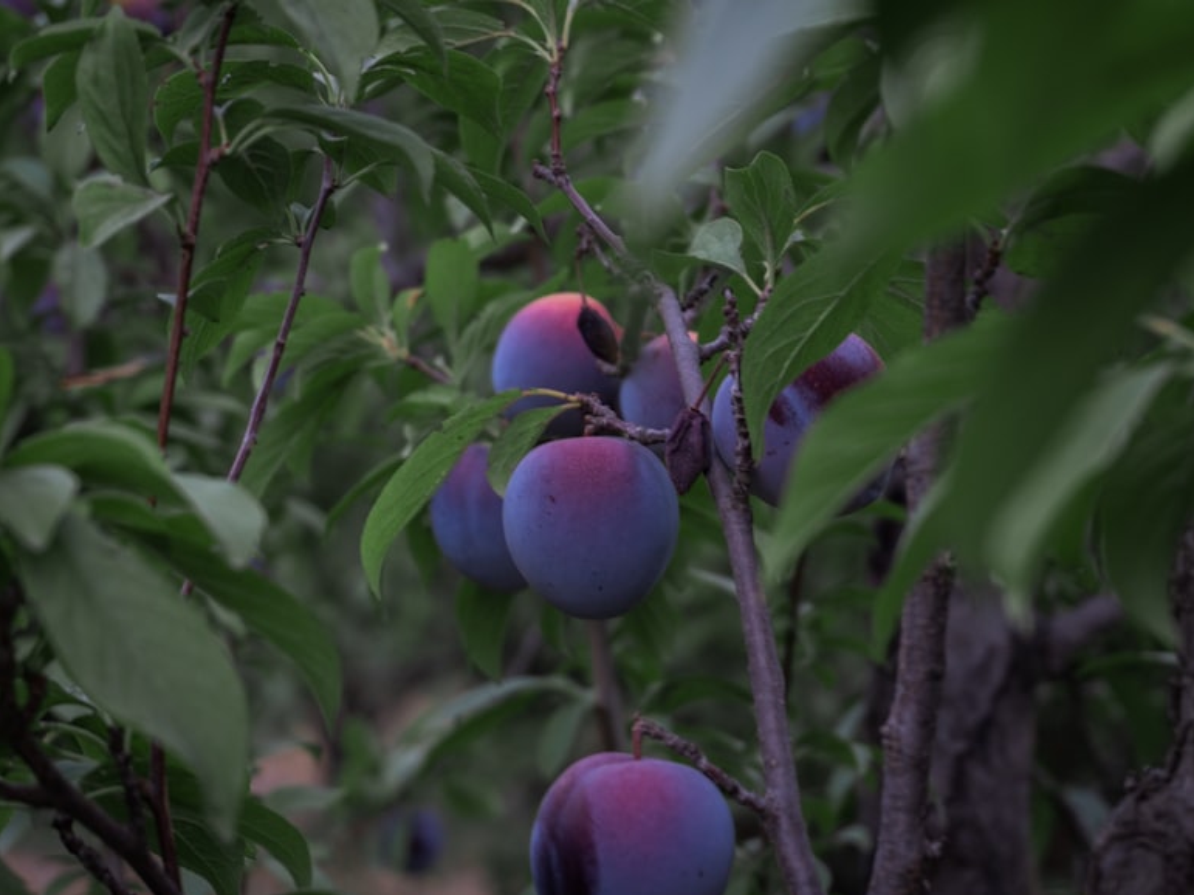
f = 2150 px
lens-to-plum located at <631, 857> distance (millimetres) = 589
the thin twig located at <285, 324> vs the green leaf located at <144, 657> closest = green leaf
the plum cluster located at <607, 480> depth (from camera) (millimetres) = 602
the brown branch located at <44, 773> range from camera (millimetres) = 504
